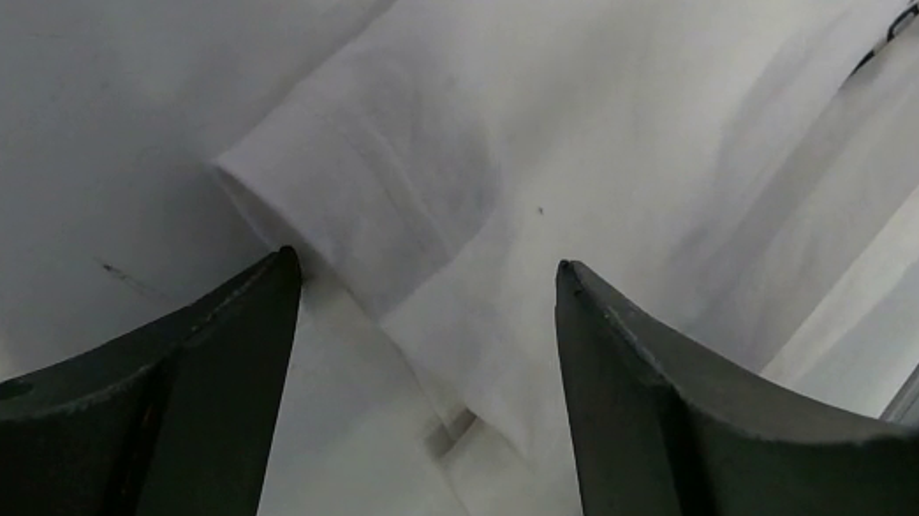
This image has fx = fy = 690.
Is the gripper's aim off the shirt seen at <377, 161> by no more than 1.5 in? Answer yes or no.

Yes.

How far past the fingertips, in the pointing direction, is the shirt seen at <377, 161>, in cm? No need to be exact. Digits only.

2

